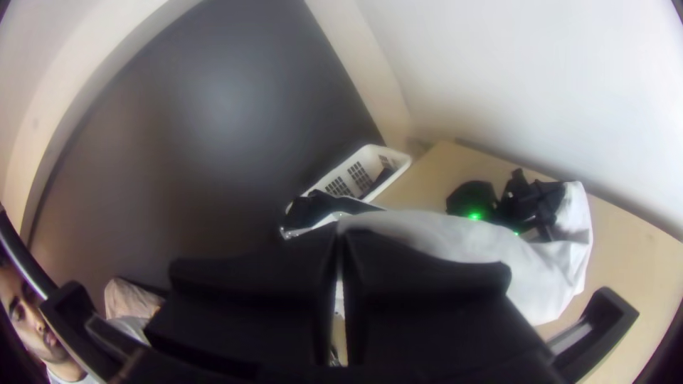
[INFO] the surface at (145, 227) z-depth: 1.41 meters.
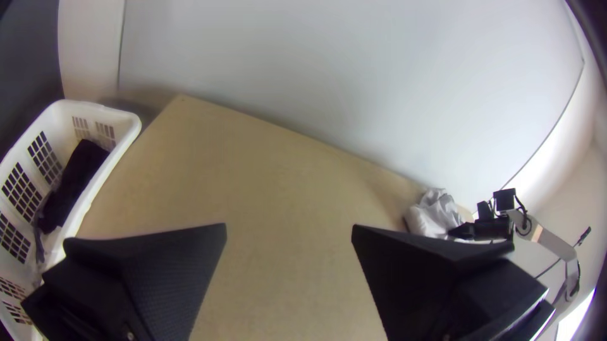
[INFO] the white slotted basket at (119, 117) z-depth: 0.39 meters.
